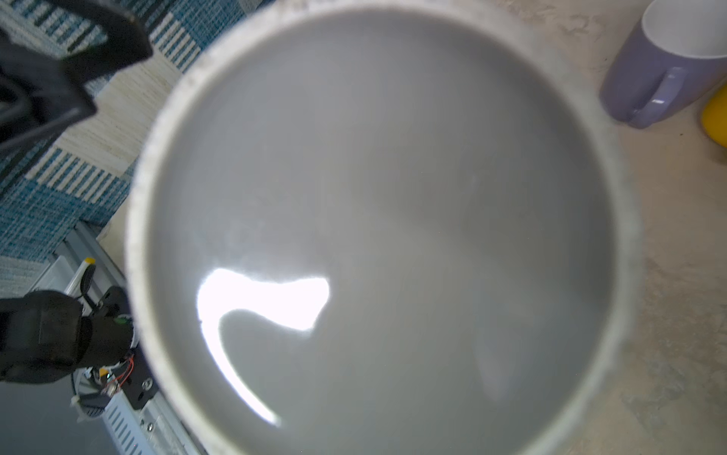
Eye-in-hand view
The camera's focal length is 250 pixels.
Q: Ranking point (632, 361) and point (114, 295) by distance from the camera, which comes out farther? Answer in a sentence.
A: Point (114, 295) is further away.
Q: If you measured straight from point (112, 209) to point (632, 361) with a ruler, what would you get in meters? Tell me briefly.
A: Approximately 0.888m.
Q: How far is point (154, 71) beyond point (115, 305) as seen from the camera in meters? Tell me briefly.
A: About 0.119m.
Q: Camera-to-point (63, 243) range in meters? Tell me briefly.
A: Roughly 0.527m from the viewpoint.
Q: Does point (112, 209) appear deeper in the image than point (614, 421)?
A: yes
